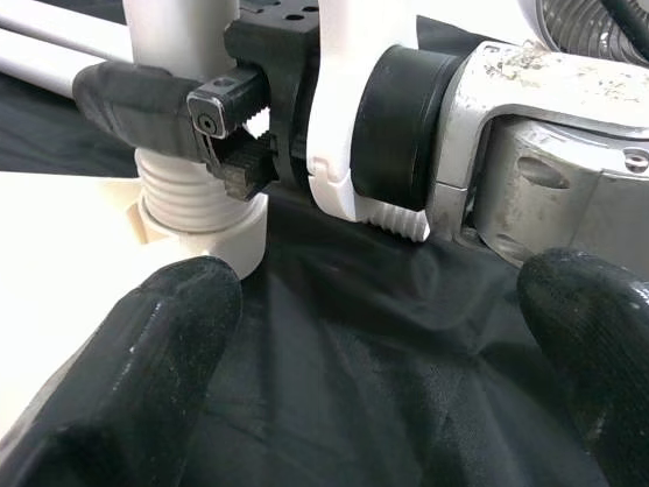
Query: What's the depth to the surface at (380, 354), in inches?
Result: 7.6 in
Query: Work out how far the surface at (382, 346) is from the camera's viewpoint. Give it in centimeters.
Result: 19.6 cm
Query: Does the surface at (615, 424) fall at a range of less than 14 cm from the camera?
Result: yep
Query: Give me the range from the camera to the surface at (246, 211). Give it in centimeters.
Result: 19.4 cm
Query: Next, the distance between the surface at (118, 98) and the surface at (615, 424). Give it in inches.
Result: 5.9 in
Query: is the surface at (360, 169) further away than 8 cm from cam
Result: yep
